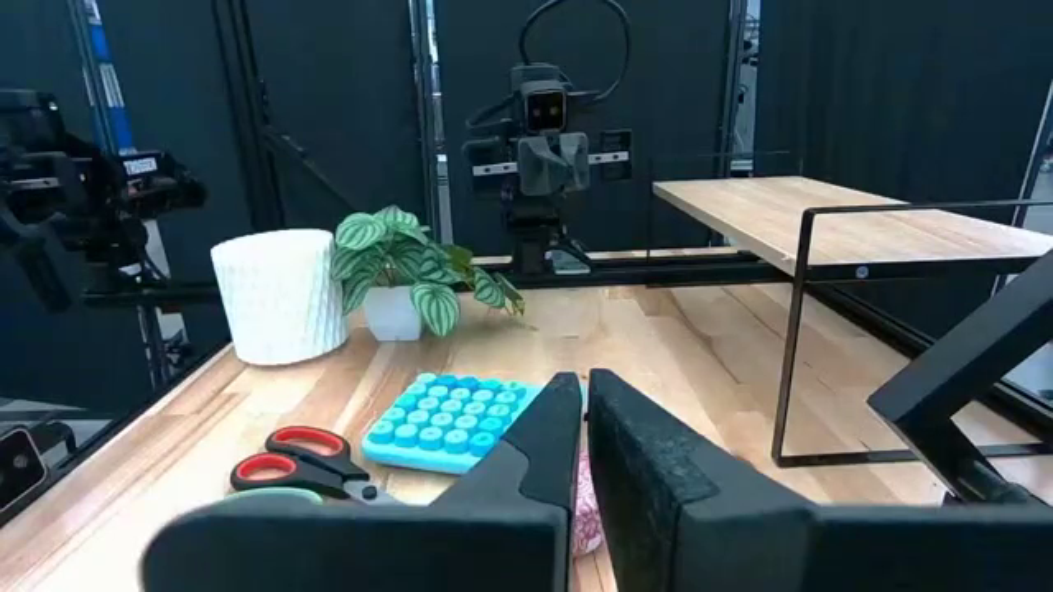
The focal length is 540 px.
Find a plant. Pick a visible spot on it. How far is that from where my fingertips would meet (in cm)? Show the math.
Where the fingertips would meet: pixel (580, 392), depth ≈ 10.9 cm
Plant: pixel (389, 255), depth ≈ 55.0 cm
Forward = object depth - fingertip depth = 55.0 - 10.9 = 44.1 cm
Right of the fingertips ≈ -15.4 cm
Down from the fingertips ≈ -6.6 cm
Straight-line distance = √(forward² + right² + down²) = √(44.1² + (-15.4)² + (-6.6)²) = 47.2 cm
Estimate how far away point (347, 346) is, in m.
0.600
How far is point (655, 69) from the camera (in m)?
1.432
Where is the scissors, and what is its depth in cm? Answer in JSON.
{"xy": [298, 467], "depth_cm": 37.9}
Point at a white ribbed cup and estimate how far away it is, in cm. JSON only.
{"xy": [280, 293], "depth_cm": 52.5}
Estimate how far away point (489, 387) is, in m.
0.429
